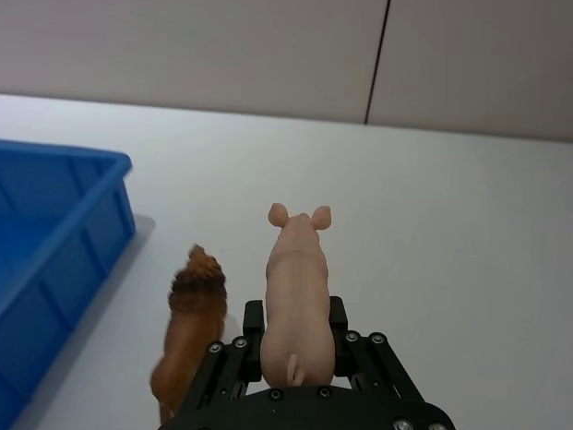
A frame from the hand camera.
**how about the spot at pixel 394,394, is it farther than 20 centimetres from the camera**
no

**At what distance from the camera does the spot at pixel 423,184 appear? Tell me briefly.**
Roughly 40.4 centimetres.

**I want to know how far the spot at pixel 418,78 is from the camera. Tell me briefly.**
Looks like 47.0 centimetres.

